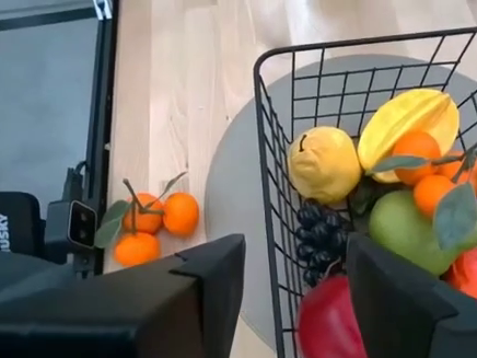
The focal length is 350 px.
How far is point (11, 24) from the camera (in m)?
1.591
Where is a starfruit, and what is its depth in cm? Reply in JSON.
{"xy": [404, 118], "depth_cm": 31.2}
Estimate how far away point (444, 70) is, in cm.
41.8
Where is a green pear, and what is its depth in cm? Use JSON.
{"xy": [407, 230], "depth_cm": 28.1}
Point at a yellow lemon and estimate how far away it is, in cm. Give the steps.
Position in the image: (324, 164)
Endpoints: (315, 127), (332, 205)
Span in the image = √((332 - 315)² + (205 - 127)²) = 80 px
Actual span ≈ 7.6 cm
Distance = focal length × actual span / span in the image = 350 × 7.6 / 80 = 33.2 cm
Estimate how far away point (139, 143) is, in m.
0.418
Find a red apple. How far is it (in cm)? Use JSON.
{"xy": [335, 334], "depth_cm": 20.8}
